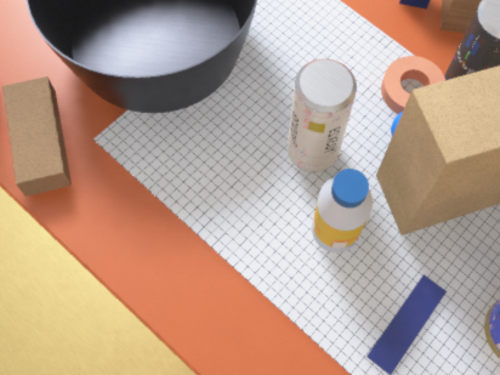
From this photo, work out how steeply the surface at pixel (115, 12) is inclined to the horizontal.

about 0 degrees

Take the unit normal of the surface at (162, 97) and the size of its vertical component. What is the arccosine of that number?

about 78 degrees

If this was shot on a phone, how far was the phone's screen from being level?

about 22 degrees

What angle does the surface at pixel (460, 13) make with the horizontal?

about 90 degrees

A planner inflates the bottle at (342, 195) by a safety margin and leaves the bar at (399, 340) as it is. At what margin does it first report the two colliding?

about 0.068 m

